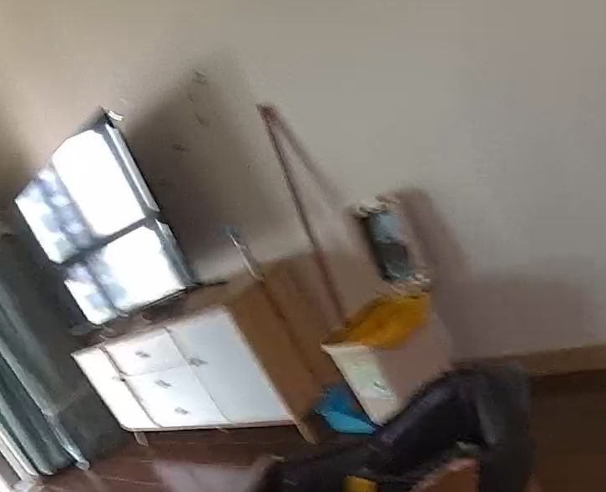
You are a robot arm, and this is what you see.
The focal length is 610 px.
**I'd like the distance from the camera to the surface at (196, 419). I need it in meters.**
2.384 meters.

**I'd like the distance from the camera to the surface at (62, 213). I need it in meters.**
2.634 meters.

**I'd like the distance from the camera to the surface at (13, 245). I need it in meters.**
3.095 meters.

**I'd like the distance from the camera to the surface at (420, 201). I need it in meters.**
1.701 meters.

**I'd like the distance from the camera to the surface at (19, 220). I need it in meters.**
3.064 meters.

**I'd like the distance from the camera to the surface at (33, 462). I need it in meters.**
3.170 meters.

